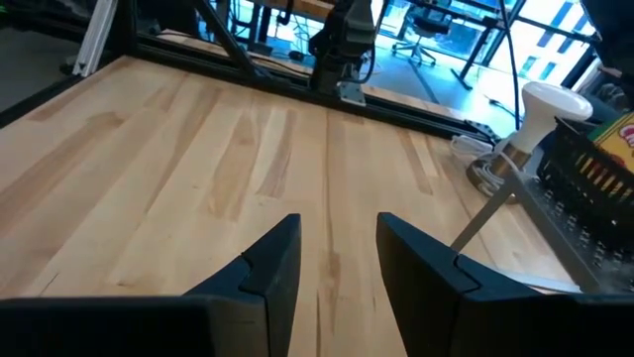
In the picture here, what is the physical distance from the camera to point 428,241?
0.268 feet

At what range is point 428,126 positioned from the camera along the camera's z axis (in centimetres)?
64.1

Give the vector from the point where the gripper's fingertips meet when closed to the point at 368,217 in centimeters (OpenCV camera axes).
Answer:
(5.4, 3.3, 29.6)

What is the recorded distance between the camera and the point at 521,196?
0.281 m

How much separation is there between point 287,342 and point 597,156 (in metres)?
0.268

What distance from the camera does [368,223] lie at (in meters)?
0.397

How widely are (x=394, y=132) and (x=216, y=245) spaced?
1.368ft

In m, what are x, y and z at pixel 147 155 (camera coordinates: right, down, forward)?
(-0.203, -0.026, 0.386)

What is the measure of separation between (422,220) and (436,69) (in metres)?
3.862

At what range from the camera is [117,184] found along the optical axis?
1.111 ft

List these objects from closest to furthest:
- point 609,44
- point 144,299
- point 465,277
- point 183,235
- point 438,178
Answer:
point 144,299 → point 465,277 → point 609,44 → point 183,235 → point 438,178

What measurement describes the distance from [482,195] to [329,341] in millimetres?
371

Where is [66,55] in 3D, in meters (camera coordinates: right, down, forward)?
(-0.404, -0.197, 0.518)

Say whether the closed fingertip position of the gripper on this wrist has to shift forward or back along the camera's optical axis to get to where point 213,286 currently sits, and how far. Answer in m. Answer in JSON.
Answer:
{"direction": "back", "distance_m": 0.047}

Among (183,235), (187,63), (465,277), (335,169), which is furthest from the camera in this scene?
(187,63)

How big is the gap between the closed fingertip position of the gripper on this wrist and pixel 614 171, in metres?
0.226

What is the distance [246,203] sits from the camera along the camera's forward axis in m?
0.369

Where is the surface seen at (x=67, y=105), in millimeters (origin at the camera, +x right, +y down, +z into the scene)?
(-326, -93, 420)

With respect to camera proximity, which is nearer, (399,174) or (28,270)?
(28,270)

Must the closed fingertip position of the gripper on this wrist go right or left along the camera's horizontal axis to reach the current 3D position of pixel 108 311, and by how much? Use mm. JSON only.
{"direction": "left", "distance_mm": 33}

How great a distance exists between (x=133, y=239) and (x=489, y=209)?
339 millimetres

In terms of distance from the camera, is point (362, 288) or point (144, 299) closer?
point (144, 299)

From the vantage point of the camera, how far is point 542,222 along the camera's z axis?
252mm

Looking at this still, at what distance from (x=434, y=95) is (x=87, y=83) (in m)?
3.116

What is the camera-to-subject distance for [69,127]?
388mm

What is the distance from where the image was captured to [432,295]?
2.65 inches
